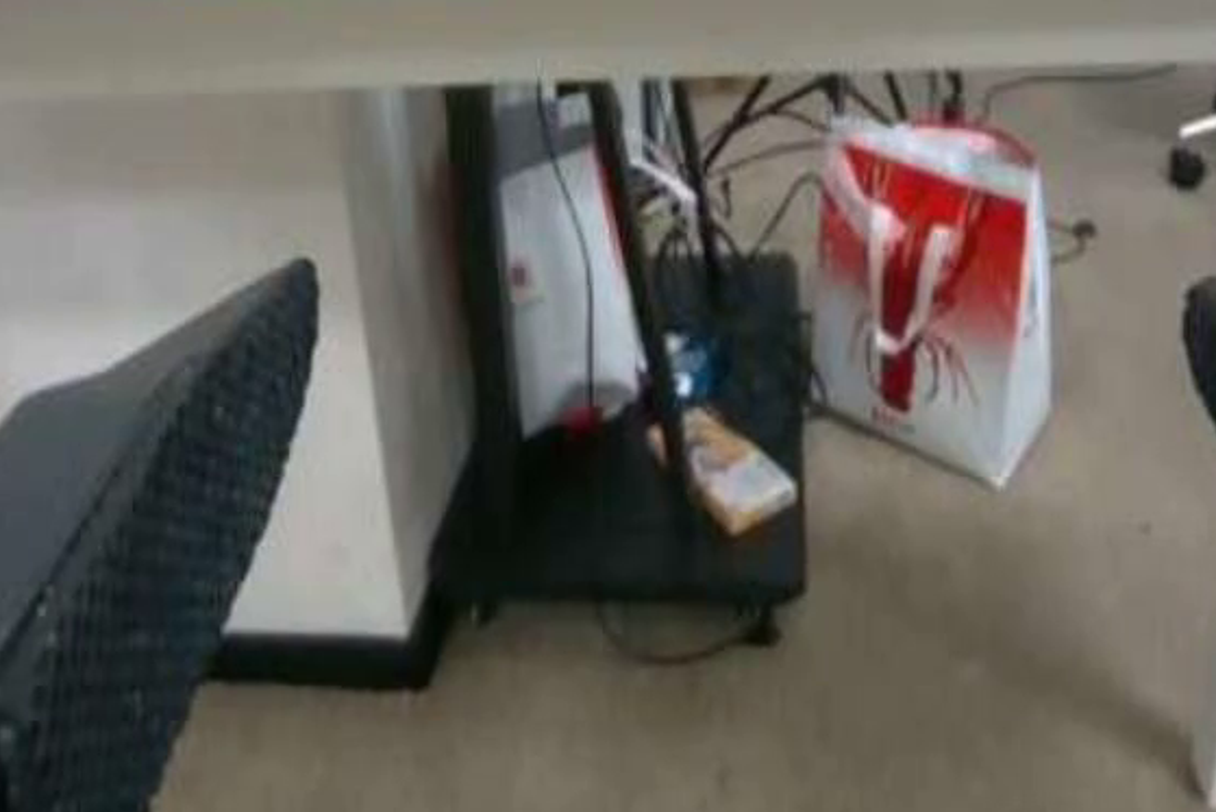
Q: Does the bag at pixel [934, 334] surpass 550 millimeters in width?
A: no
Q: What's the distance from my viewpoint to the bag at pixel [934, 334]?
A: About 1.384 meters from the camera.
